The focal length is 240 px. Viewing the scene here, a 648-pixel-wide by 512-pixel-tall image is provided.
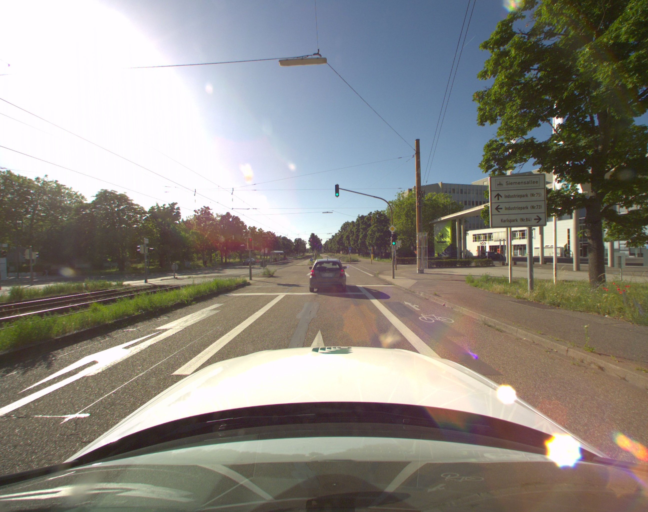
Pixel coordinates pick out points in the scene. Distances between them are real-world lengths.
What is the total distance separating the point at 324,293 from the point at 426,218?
4918cm

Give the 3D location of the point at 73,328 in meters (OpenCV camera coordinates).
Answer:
(-5.18, 1.48, 4.93)

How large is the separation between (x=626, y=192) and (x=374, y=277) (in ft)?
42.4

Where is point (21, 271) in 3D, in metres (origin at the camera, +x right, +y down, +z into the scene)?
(-45.98, 2.51, 36.28)

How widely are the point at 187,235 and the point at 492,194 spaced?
4947 centimetres

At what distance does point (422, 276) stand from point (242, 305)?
13417 millimetres

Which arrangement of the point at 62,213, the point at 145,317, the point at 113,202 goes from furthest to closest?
the point at 62,213, the point at 113,202, the point at 145,317

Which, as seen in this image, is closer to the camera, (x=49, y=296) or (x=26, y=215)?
(x=49, y=296)

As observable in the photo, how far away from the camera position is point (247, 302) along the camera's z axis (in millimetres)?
8632

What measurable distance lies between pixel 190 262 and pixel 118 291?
156ft

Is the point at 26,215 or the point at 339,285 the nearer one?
the point at 339,285

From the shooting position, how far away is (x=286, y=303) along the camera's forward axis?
26.6ft

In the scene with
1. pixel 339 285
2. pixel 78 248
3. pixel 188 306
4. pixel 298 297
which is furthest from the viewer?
pixel 78 248

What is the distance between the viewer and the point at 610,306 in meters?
5.63

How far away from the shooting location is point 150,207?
40654 mm

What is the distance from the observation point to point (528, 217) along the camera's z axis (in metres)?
8.41

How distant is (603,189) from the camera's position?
840cm

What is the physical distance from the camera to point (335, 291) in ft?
36.1

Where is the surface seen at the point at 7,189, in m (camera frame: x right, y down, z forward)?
(-52.23, -10.38, 39.40)

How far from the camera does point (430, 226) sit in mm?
54942

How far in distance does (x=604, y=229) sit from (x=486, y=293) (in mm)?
5955

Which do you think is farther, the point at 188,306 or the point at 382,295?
the point at 382,295

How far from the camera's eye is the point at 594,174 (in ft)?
29.3
